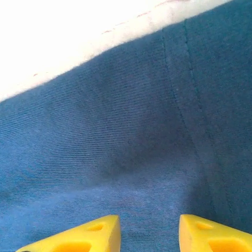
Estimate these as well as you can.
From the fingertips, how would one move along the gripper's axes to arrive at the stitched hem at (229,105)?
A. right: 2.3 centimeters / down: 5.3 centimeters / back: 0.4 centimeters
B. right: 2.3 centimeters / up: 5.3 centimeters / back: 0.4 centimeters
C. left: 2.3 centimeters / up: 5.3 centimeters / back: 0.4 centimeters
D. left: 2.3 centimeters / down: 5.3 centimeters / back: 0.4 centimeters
B.
